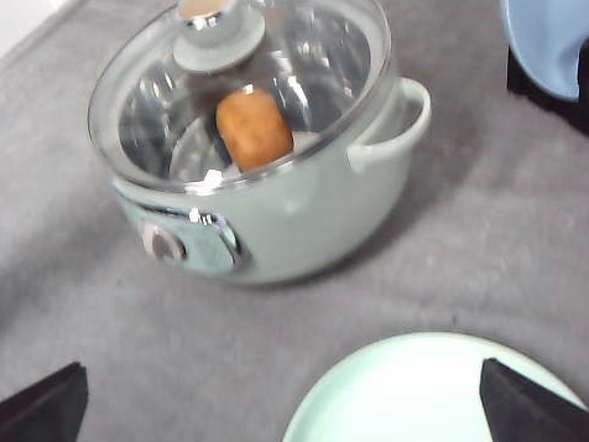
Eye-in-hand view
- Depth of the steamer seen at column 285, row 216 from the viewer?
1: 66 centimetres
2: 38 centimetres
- 2
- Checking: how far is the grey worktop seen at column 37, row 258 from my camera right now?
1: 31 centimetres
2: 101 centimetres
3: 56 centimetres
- 3
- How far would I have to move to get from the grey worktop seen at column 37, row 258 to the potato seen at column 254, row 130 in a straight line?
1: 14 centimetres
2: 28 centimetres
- 2
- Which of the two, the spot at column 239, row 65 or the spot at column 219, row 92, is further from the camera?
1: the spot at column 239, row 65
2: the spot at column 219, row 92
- 2
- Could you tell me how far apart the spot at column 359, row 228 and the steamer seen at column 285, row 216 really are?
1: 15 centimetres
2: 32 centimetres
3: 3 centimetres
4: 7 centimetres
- 4
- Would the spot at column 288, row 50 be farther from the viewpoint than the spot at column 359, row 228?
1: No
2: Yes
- 2
